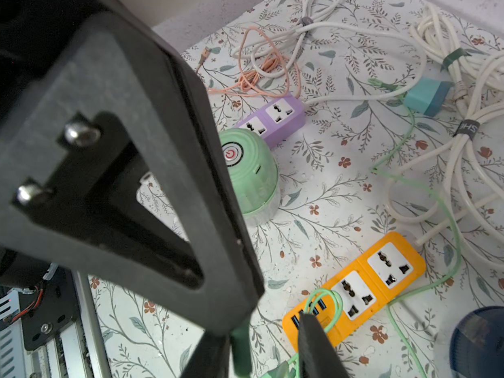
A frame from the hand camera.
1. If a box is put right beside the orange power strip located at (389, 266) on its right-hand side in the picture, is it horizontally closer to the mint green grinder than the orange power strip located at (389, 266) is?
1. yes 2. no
2
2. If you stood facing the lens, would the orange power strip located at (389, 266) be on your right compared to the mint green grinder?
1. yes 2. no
2
